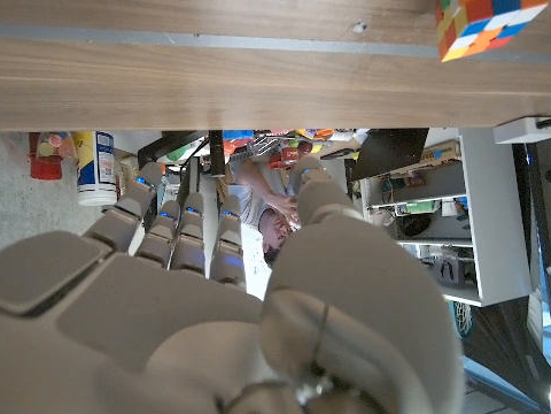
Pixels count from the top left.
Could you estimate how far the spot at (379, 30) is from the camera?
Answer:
About 0.329 meters.
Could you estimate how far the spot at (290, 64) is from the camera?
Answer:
About 0.361 meters.
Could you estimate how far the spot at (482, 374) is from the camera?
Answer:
About 2.294 meters.
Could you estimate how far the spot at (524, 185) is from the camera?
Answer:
About 1.941 meters.
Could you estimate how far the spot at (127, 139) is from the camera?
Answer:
About 0.849 meters.
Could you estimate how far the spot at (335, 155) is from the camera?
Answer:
About 1.449 meters.
